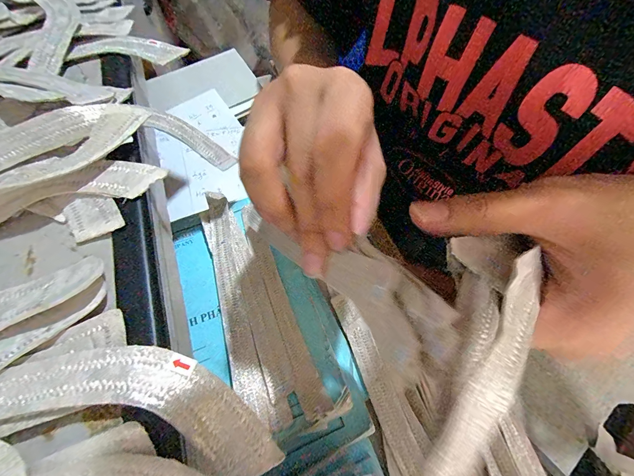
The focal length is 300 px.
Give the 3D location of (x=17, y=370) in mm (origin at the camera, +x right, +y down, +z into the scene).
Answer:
(-126, 56, 125)

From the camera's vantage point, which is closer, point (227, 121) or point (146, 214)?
point (146, 214)

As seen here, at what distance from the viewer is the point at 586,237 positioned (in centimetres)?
12.1

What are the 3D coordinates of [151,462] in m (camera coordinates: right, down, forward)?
(-0.061, 0.083, 0.109)

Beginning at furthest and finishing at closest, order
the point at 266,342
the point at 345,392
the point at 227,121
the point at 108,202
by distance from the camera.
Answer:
the point at 227,121 → the point at 266,342 → the point at 345,392 → the point at 108,202

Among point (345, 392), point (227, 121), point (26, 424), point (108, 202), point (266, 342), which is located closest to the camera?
point (26, 424)

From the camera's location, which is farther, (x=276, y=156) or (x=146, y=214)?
(x=146, y=214)

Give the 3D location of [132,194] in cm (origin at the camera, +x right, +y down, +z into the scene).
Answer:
(-10.8, -2.6, 17.4)

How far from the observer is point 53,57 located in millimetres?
234

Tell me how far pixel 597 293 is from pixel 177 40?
42.06 inches

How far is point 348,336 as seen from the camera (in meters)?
0.245

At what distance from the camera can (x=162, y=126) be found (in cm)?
22.7

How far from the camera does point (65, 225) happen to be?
16.7cm

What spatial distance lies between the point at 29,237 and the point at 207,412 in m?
0.141

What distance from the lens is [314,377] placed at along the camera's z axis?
21.8cm

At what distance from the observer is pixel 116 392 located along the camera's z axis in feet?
0.396

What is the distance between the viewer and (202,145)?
25.0 cm

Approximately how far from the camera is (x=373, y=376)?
22.8 centimetres

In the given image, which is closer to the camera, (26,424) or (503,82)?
(26,424)

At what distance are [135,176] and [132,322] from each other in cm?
9.1

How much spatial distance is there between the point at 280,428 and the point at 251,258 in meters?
0.133

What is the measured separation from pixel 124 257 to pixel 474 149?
25.5 centimetres

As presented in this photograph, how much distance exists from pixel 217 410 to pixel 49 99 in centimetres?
22.7
